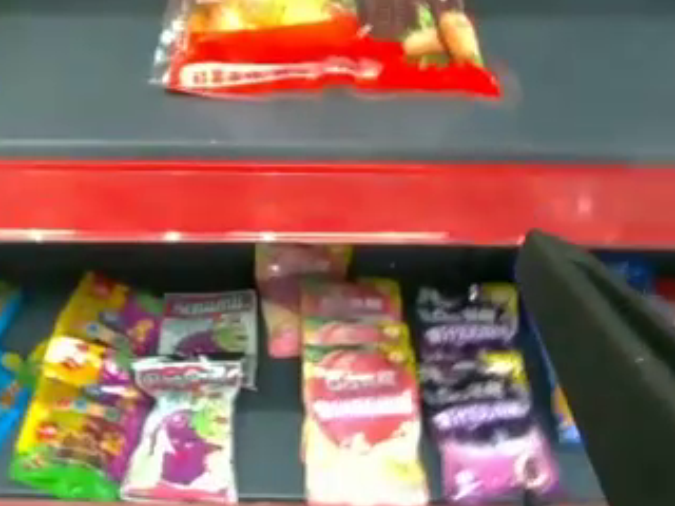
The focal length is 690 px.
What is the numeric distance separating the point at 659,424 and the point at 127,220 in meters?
0.271

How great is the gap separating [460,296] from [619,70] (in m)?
0.417

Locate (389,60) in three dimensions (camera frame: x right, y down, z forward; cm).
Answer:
(2.5, -10.1, 38.0)

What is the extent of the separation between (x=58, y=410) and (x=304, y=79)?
0.435m

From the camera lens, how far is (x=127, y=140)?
324 millimetres

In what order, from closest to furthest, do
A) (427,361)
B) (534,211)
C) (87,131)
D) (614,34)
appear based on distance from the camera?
(87,131), (534,211), (614,34), (427,361)

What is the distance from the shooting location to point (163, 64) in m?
0.366

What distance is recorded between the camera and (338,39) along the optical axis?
368mm

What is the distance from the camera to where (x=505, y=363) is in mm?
769

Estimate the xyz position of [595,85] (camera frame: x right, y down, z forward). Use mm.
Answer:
(138, -92, 417)

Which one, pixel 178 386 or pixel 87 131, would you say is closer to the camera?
pixel 87 131

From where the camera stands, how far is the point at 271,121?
0.350 m

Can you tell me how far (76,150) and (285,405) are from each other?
1.467 ft

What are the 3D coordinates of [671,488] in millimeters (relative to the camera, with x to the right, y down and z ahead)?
(41, 30, 96)

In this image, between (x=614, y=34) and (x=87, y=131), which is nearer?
(x=87, y=131)

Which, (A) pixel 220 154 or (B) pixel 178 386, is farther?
(B) pixel 178 386

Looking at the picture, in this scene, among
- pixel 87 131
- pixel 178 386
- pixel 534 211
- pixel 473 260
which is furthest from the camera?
pixel 473 260

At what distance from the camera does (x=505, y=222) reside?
1.200 feet

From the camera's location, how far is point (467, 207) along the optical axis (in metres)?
0.359

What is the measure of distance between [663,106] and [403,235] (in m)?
0.162

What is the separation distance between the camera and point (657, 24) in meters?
0.481

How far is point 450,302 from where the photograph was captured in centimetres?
81.2

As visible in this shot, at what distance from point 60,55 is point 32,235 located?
0.386ft
